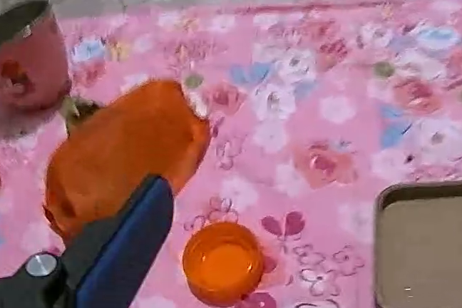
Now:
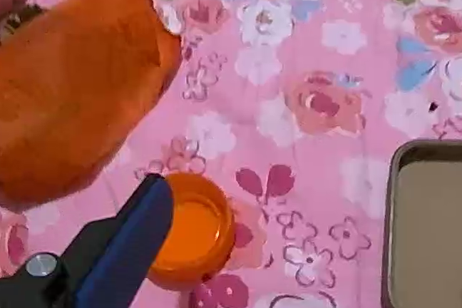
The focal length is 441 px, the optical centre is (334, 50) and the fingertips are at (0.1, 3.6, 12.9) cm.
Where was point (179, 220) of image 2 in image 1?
[219, 255]
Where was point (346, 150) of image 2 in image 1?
[342, 196]
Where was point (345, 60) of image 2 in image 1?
[339, 128]
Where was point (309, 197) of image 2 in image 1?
[316, 233]
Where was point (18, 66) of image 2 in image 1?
[85, 151]
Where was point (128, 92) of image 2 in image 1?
[172, 165]
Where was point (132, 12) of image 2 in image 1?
[169, 103]
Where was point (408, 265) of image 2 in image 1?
[392, 276]
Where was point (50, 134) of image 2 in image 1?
[116, 200]
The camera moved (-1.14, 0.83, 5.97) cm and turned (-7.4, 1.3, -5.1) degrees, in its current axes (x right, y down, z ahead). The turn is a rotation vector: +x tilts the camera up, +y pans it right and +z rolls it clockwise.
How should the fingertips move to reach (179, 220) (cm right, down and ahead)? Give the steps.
Same point in image 1: (219, 255)
Lens distortion: too large to triangulate
Depth ≈ 14.8 cm
Right of the camera ≈ -5.8 cm
Down from the camera ≈ 6.3 cm
From the fingertips = (right, down, depth) − fingertips = (-5.8, 6.3, 14.8) − (0.1, 3.6, 12.9) = (-5.9, 2.7, 1.9) cm
Between the fingers? no
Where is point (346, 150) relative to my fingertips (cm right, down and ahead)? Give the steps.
Same point in image 1: (342, 196)
Lens distortion: small
Corrected for the turn = (342, 196) rotated by (7.4, -1.3, 5.1) degrees = (322, 135)
Disparity in x = 322 − 346 = -24 px
Pixels from centre = 322 − 334 = -12 px
Depth = (focal length × move right − pixels from centre × move ahead) / disparity = (441 × (-1.14) − (-12) × 5.97) / (-24) = (-502.74 − (-71.64)) / (-24) = -431.1 / (-24) = 18.0 cm
Right of the camera = (x − centre x) × depth / focal length = (346 − 334) × 18.0 / 441 = 0.5 cm
Down from the camera = (y − centre y) × depth / focal length = (150 − 50) × 18.0 / 441 = 4.1 cm
From the fingertips = (right, down, depth) − fingertips = (0.5, 4.1, 18.0) − (0.1, 3.6, 12.9) = (0.4, 0.5, 5.1) cm
Between the fingers? no
